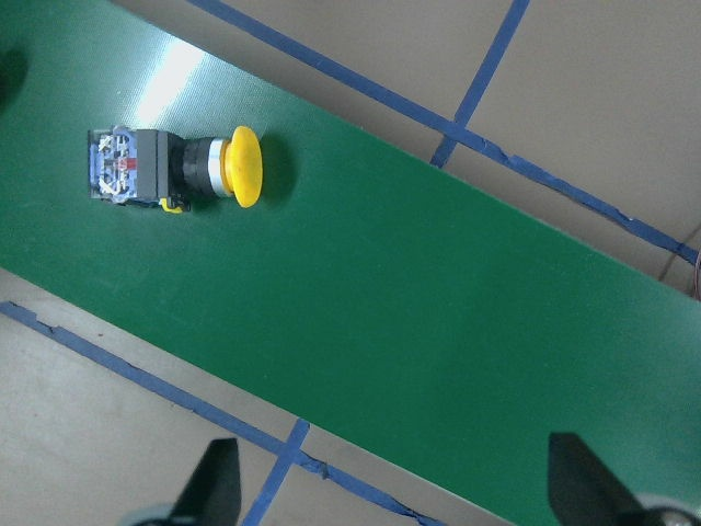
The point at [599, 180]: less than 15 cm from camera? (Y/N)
N
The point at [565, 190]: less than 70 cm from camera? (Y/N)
Y
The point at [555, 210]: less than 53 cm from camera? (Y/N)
Y
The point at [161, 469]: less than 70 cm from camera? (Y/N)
Y
